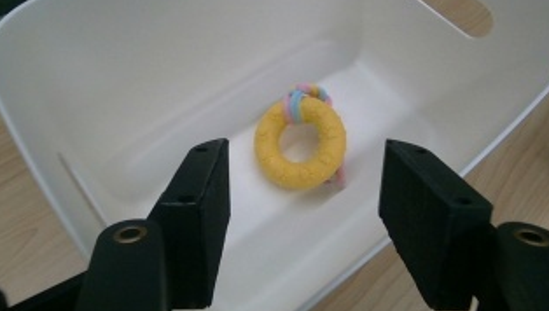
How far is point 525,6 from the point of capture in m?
0.215

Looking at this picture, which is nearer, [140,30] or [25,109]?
[25,109]

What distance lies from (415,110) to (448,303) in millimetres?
266

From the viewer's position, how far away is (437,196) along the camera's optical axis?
0.253 ft

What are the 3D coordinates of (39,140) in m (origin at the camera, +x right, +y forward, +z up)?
(-0.101, 0.160, 0.006)

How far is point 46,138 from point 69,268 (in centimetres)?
12.6

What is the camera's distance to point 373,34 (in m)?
0.319

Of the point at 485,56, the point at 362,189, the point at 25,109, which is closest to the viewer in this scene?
the point at 25,109

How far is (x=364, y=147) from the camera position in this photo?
0.313 meters

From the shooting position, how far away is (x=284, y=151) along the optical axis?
304 mm

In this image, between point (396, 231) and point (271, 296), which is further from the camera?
point (271, 296)

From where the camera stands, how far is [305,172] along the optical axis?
0.269 metres

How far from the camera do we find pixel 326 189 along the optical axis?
296mm

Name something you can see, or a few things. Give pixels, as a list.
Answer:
- yellow ring toy (301,144)

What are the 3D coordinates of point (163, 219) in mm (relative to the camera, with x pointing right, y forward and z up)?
(-22, 75, -13)

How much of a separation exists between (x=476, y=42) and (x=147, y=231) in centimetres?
26.0

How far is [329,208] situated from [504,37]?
0.162 metres

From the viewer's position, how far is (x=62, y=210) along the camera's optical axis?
0.419ft
